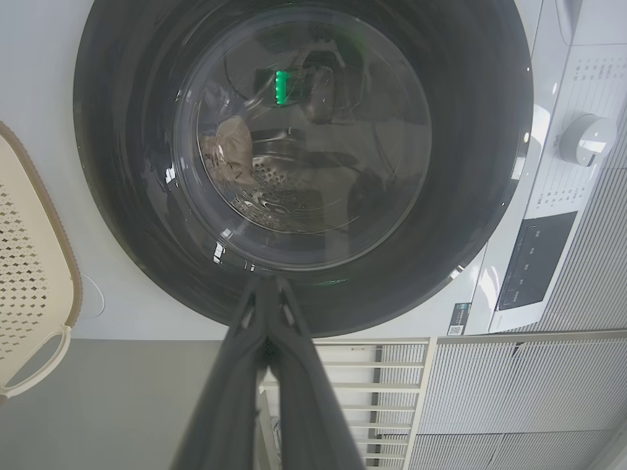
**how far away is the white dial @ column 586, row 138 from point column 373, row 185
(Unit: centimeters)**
22.7

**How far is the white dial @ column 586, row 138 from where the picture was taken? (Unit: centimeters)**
35.8

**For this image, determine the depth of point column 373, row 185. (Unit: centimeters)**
37.9

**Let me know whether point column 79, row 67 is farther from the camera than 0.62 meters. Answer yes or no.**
No

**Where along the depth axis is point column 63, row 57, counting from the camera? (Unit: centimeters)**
29.6

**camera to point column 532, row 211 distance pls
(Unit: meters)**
0.405

